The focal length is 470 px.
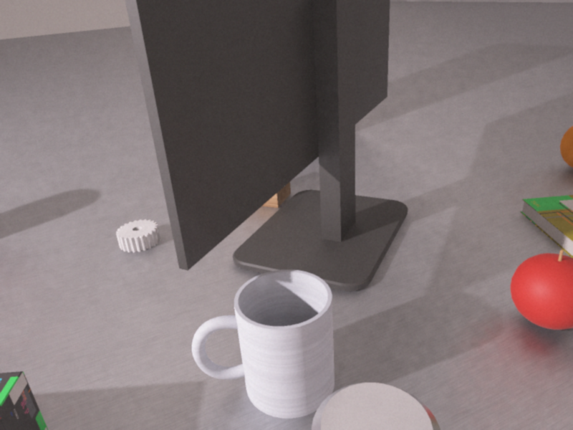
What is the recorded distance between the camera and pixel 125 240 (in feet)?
1.95

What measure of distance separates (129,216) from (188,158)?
0.41 metres

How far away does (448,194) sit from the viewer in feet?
2.27

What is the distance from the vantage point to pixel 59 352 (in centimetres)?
44.3

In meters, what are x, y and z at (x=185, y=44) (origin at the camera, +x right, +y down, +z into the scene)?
(-0.065, -0.110, 0.303)

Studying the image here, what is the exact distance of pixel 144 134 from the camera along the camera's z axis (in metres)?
1.09

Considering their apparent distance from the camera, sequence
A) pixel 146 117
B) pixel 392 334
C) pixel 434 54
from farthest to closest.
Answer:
pixel 434 54, pixel 146 117, pixel 392 334

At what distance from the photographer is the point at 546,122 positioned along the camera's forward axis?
96.2 cm

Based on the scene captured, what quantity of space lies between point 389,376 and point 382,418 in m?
0.21

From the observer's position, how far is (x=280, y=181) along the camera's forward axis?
1.497ft

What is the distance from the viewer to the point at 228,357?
0.42 meters

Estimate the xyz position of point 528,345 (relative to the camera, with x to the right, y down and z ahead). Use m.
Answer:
(0.211, 0.113, 0.409)

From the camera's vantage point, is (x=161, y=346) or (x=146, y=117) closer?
(x=161, y=346)

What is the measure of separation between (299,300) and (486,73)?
4.285ft

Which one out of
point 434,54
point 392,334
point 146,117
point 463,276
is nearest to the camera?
point 392,334

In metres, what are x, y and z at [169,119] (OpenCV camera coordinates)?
(-0.075, -0.061, 0.299)

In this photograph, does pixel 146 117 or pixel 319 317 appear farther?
pixel 146 117

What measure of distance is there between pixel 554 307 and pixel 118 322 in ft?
1.33

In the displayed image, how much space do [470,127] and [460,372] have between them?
27.46 inches

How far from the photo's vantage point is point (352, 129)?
54.7cm

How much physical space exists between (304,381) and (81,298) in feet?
0.98

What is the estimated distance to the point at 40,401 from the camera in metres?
0.39
